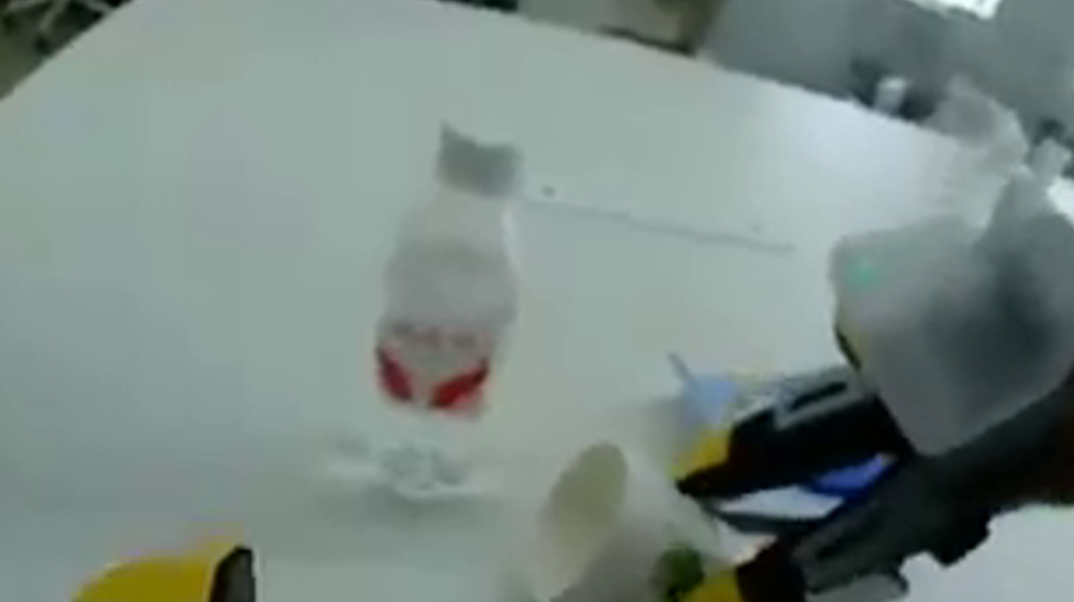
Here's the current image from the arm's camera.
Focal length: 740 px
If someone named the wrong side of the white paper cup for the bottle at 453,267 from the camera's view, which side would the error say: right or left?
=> right
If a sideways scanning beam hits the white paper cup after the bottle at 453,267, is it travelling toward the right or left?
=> right
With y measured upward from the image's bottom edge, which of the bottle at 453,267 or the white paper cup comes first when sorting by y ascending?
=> the white paper cup
